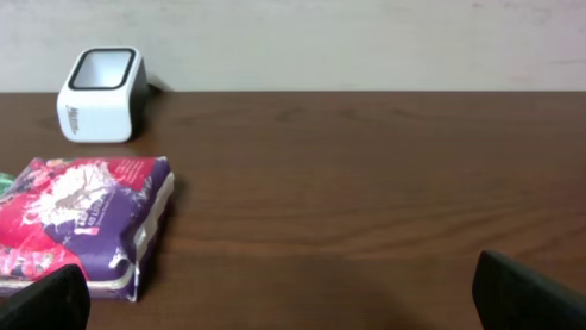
| point (x=441, y=286) depth estimate (millimetres) | 303 |
| distance camera to point (x=200, y=187) (millimetres) | 397 |
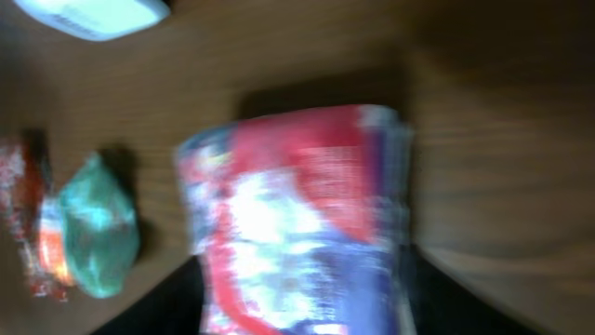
| point (x=459, y=110) depth estimate (millimetres) | 165 |
| distance camera to point (x=114, y=131) (millimetres) | 275 |
